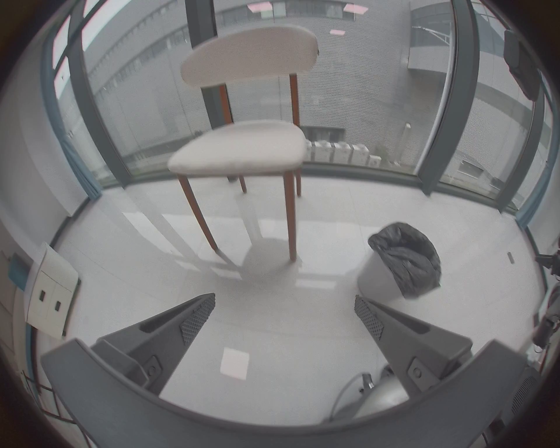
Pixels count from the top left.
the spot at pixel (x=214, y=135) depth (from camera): 45.4 centimetres
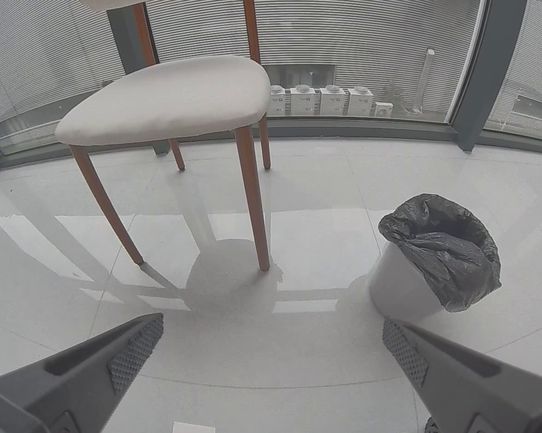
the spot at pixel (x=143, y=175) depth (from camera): 89.1 centimetres
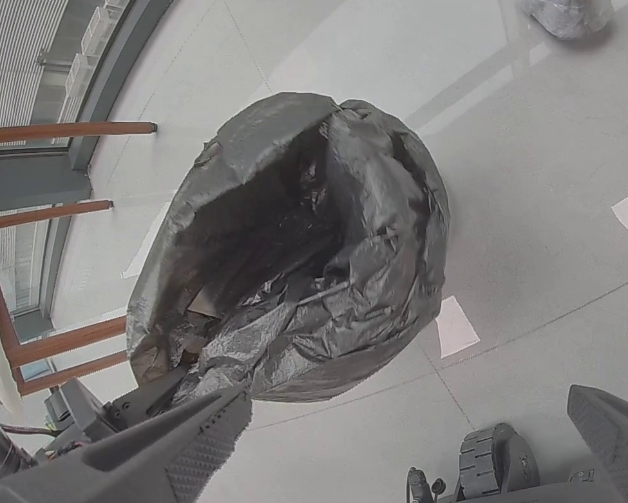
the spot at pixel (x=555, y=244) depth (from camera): 31.8 centimetres
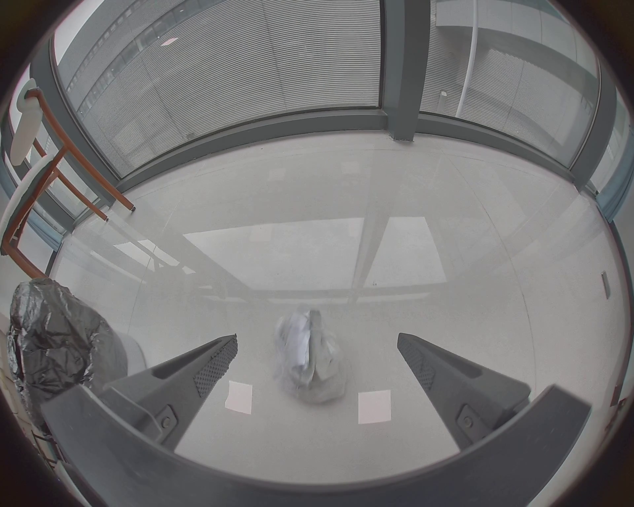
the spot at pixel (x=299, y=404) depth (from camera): 16.5 centimetres
